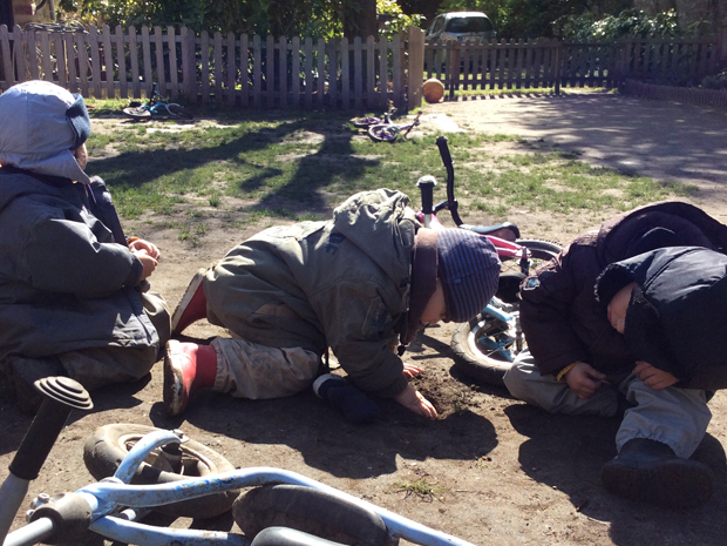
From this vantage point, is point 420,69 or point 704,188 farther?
point 420,69

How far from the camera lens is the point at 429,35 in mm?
27062

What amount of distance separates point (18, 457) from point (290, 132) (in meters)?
9.69

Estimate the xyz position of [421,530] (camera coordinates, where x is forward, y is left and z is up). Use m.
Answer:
(1.82, -0.14, -0.63)

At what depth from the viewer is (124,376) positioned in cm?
322

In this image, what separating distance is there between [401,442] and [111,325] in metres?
1.30

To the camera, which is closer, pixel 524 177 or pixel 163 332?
pixel 163 332

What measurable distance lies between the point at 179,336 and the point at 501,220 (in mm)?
3358

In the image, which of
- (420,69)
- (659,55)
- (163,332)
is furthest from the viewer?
(659,55)

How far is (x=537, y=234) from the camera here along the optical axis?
5.93 meters

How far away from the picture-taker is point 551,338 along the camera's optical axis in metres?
3.13

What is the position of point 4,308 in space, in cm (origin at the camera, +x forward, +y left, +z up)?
(304, 146, -14)

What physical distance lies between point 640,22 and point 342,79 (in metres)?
10.8

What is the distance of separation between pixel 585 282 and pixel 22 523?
7.14 feet

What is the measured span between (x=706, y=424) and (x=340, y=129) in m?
9.13

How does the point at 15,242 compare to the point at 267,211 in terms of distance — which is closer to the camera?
the point at 15,242

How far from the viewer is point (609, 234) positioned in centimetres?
294

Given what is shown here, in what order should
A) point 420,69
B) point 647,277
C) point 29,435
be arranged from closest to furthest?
point 29,435 → point 647,277 → point 420,69

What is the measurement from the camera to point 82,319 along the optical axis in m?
3.08

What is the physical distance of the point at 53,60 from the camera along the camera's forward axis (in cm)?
1493

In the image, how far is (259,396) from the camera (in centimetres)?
325

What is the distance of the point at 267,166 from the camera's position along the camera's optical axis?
27.7ft

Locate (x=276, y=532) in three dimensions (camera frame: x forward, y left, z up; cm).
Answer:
(173, 20, -60)
